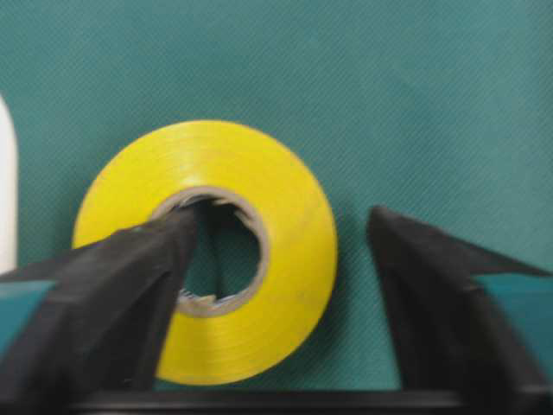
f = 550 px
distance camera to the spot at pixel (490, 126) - 16.6 centimeters
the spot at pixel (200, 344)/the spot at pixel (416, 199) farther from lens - the spot at pixel (416, 199)
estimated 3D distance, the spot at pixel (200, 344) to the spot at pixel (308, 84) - 8.3 centimeters
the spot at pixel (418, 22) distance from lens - 16.6 centimeters
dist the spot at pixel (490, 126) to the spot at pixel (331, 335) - 7.9 centimeters
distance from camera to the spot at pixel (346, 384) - 16.6 centimeters
